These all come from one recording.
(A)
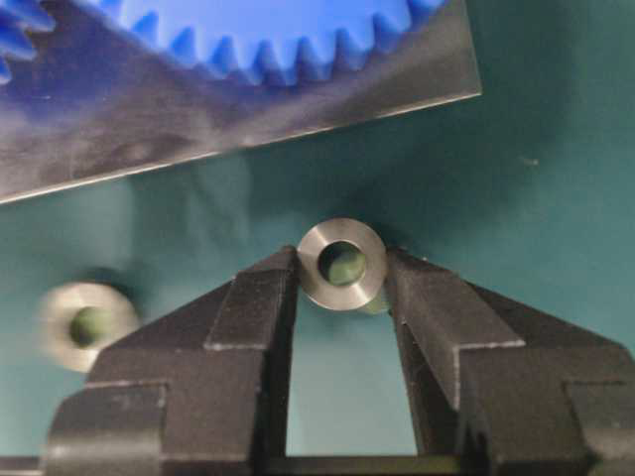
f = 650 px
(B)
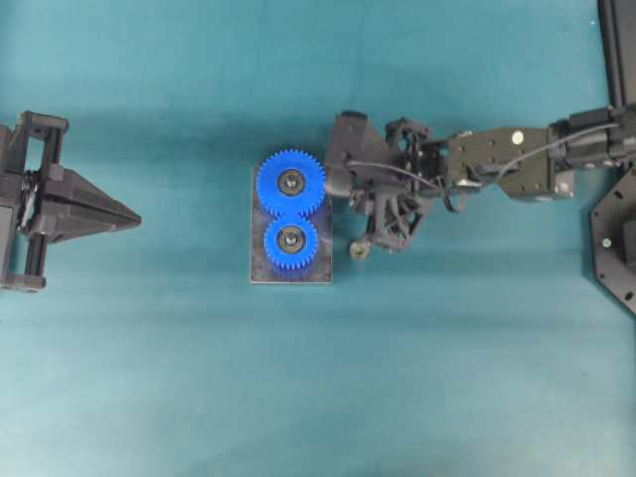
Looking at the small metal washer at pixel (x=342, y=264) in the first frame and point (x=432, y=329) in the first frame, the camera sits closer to point (x=432, y=329) in the first frame.
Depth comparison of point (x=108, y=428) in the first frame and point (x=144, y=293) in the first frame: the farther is point (x=144, y=293) in the first frame.
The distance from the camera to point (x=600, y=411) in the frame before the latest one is 7.8 centimetres.
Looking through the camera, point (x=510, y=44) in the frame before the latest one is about 16.2 centimetres away.
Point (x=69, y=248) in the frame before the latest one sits 16.6 centimetres from the camera.
